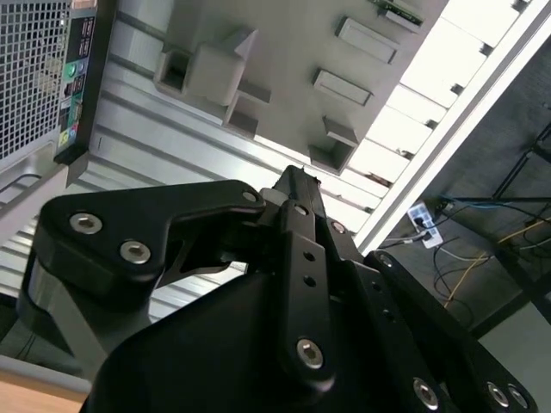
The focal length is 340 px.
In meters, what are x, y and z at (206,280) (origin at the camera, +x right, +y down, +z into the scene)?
(-0.097, 0.109, 0.484)

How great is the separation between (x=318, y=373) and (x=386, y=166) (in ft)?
1.137

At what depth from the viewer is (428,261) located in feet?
4.923

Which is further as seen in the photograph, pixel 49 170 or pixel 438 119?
pixel 438 119

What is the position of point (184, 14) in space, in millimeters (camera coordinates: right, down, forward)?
(-80, -170, 303)

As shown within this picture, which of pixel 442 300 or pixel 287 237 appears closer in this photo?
pixel 287 237

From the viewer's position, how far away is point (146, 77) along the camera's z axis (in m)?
0.339

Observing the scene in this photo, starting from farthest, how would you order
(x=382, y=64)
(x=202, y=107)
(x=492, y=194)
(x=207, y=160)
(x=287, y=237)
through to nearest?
1. (x=492, y=194)
2. (x=207, y=160)
3. (x=202, y=107)
4. (x=382, y=64)
5. (x=287, y=237)

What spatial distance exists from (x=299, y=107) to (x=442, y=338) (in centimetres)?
28.1

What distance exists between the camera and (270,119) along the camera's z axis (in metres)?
0.349

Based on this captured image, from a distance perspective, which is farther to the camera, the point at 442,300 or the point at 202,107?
the point at 442,300

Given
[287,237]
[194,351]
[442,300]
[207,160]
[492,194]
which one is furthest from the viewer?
[442,300]

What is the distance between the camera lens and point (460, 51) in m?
0.316

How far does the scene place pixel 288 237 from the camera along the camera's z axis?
100 mm

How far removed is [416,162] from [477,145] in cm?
103.4

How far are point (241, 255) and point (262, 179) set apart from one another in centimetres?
28.5

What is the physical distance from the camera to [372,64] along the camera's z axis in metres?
0.317

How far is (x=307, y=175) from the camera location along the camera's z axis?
0.555 feet

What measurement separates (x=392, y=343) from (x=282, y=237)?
1.64 inches

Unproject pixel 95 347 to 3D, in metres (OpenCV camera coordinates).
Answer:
(-0.035, 0.028, 0.065)

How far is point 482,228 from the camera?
53.65 inches

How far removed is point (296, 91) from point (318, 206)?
22.0 centimetres

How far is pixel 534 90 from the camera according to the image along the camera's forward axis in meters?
1.114
